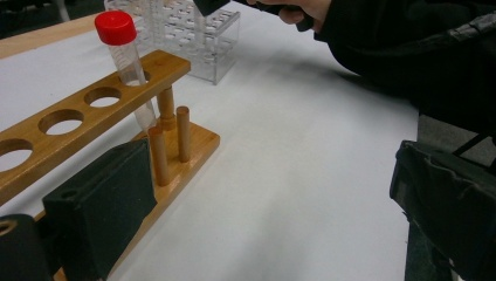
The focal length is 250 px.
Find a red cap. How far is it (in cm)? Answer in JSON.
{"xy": [116, 29], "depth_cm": 14.2}
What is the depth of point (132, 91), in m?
0.175
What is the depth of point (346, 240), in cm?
20.8
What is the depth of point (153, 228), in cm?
19.6
